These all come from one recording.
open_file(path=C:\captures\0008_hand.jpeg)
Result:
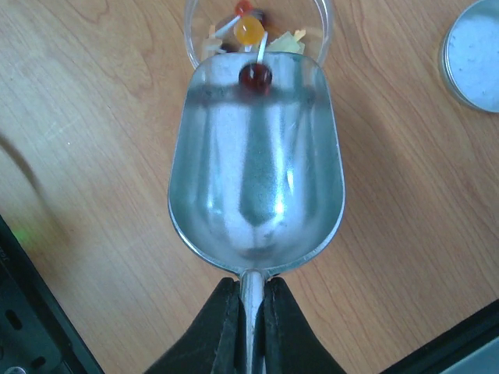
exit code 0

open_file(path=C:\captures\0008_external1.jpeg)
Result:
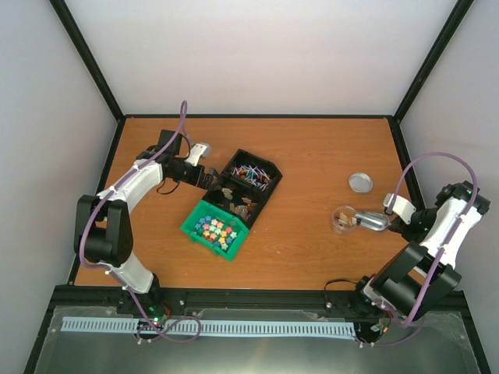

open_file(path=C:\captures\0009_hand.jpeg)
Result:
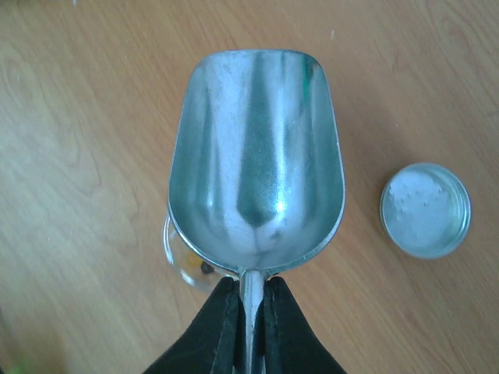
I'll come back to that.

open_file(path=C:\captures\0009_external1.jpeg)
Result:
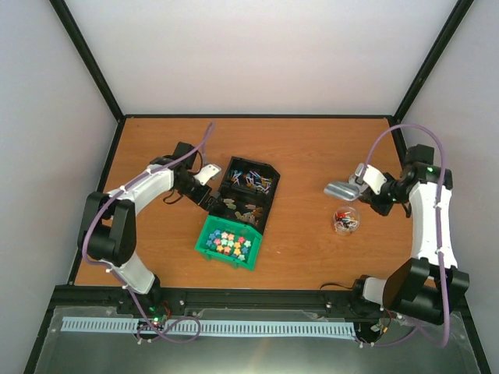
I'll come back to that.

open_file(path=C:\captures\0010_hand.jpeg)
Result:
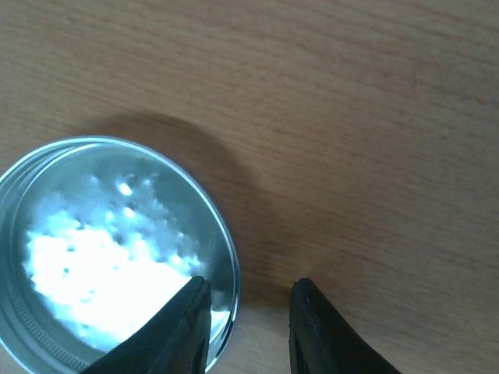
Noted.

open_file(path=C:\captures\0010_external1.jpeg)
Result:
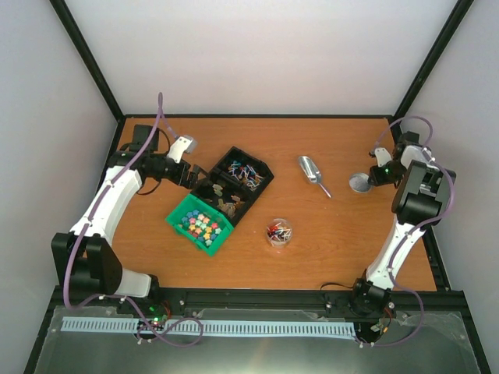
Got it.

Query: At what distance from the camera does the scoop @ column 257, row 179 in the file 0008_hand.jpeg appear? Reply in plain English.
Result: Depth: 11.9 centimetres.
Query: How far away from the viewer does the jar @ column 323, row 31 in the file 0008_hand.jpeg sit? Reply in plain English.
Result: Depth: 22.9 centimetres.
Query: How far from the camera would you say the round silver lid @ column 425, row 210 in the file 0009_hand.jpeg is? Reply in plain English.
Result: Estimated at 28.6 centimetres.
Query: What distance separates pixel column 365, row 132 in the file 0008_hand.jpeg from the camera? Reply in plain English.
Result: I'd say 23.3 centimetres.
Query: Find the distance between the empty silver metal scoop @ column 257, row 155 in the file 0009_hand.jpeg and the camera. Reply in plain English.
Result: It's 12.4 centimetres away.
